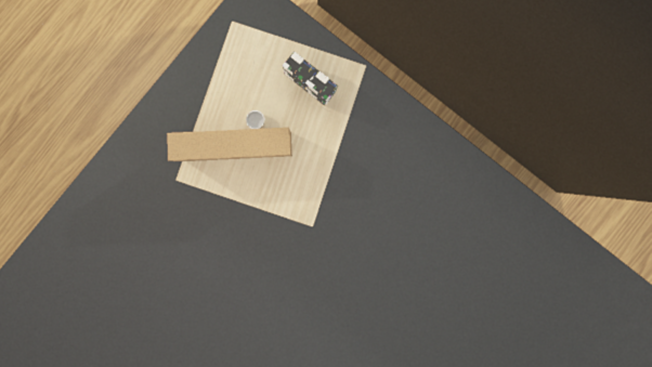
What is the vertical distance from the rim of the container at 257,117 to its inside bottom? 1.8 cm
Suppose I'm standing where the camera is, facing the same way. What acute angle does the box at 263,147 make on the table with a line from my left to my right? 3°
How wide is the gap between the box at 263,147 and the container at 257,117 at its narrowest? 0.7 cm
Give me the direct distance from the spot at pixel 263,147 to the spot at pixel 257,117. 13.0 cm
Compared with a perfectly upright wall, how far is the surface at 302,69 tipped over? 90°
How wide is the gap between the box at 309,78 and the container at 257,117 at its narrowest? 9.1 cm
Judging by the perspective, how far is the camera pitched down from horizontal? 87°
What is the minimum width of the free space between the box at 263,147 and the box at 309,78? 8.4 cm
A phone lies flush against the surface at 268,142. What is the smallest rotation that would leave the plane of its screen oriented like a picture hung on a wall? 90°
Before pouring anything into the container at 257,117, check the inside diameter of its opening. 3.4 cm
